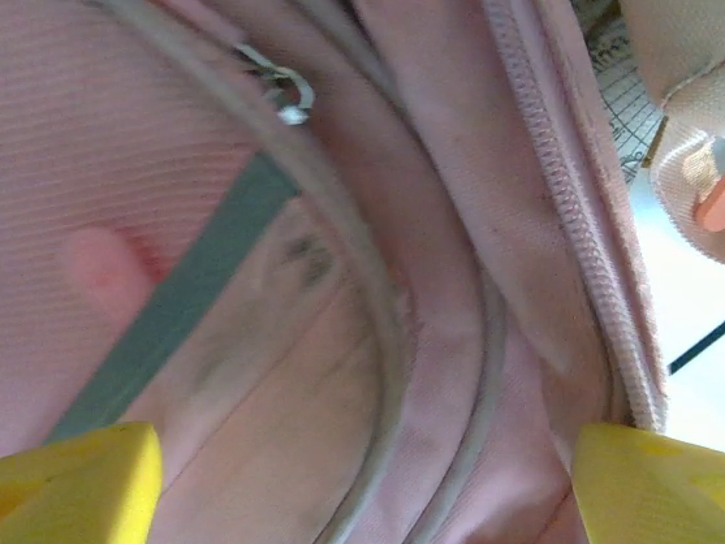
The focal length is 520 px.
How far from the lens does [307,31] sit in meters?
0.10

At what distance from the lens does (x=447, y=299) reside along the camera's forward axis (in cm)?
11.2

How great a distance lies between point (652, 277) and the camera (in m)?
0.17

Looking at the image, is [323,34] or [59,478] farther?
[323,34]

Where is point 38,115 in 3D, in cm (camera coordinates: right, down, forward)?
(-6.3, -3.1, 9.8)

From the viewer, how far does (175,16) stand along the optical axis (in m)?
0.09

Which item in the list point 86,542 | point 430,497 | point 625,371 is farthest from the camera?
point 430,497

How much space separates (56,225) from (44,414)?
44 millimetres

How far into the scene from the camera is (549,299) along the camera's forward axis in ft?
0.31

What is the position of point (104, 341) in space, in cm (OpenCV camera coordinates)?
(-5.5, 1.5, 10.8)

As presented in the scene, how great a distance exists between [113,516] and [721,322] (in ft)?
0.60

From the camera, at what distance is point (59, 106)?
98 millimetres

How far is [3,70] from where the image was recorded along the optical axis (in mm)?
97

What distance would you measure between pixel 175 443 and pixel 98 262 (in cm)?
4.3

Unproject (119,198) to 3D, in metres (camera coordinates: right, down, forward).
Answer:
(-0.048, -0.015, 0.101)

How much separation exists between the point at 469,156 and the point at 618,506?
0.06 m

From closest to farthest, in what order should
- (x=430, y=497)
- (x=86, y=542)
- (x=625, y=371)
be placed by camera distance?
(x=86, y=542) < (x=625, y=371) < (x=430, y=497)

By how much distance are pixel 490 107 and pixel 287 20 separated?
0.134 feet

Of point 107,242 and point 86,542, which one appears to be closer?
point 86,542

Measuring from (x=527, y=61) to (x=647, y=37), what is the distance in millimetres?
31

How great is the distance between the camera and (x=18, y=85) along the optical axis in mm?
98

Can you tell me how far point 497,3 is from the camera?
8.5 centimetres

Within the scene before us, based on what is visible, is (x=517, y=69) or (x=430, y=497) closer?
(x=517, y=69)
